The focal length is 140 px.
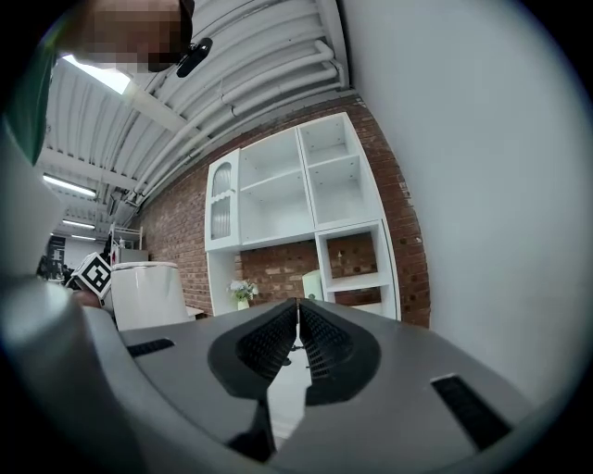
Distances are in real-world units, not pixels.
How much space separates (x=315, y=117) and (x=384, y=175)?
83.3 cm

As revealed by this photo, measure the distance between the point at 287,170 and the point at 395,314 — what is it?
1.04 metres

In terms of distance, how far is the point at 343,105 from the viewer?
3.311 feet

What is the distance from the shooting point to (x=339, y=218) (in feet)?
2.70

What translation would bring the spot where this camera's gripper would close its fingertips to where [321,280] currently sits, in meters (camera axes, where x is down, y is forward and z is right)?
(0.163, 0.480, 0.105)

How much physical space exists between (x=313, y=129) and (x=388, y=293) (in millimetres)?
965

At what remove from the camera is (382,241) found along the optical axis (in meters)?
0.52

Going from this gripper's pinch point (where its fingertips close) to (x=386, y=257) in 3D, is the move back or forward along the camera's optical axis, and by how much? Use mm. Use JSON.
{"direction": "forward", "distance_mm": 392}

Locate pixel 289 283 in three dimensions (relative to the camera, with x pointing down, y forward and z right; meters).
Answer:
(0.364, 0.938, -0.063)

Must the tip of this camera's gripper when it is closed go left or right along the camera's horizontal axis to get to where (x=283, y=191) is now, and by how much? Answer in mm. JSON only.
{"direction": "left", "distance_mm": 87}

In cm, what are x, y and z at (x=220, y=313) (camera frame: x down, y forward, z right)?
(53.1, 76.2, -50.9)

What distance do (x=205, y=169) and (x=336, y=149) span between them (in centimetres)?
154.8

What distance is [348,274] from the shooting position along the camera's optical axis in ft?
2.67

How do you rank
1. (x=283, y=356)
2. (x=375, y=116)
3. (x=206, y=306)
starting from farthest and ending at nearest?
(x=206, y=306), (x=375, y=116), (x=283, y=356)

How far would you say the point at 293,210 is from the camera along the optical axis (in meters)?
0.93

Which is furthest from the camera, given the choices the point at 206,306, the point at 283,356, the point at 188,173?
the point at 188,173

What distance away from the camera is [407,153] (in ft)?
2.17

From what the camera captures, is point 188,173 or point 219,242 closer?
point 219,242

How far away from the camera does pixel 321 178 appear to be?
76.6 cm

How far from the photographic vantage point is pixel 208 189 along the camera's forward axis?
87.3 cm

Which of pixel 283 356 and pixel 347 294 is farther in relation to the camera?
pixel 347 294

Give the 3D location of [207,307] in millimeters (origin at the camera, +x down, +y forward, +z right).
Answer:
(765, 1155, -918)

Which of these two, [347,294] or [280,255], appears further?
[280,255]

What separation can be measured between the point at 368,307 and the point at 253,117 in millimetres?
1854

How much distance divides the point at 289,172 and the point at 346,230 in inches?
16.22

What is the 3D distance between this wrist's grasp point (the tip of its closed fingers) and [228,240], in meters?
0.74

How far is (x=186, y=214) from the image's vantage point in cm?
145.2
